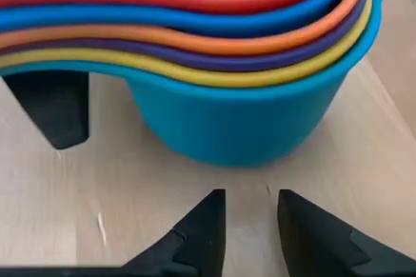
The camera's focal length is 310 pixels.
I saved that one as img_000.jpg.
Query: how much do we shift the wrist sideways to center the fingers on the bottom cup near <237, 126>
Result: 0.7 centimetres left.
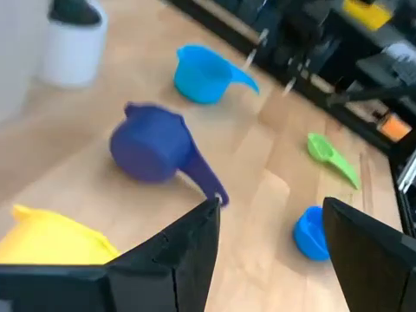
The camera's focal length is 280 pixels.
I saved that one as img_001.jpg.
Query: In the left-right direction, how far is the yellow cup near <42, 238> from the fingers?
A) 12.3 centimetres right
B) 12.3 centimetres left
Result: B
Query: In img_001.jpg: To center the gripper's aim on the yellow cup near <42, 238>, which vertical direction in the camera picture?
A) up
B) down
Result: B
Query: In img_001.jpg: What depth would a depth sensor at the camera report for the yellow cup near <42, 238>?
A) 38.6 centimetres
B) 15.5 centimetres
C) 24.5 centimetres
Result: B
